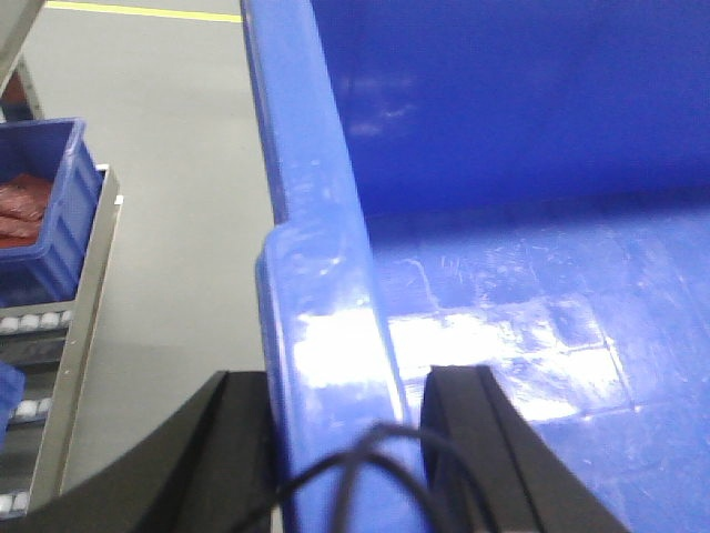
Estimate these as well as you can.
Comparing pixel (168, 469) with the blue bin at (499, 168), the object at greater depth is the blue bin at (499, 168).
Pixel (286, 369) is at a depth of 10.5 cm.
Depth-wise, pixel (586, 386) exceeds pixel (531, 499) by 22.1 cm.
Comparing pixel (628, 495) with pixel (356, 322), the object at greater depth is pixel (628, 495).
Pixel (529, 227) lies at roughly 33.6 cm from the camera.
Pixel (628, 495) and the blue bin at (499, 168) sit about 17.7 cm from each other.
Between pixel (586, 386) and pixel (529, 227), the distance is 9.7 cm.
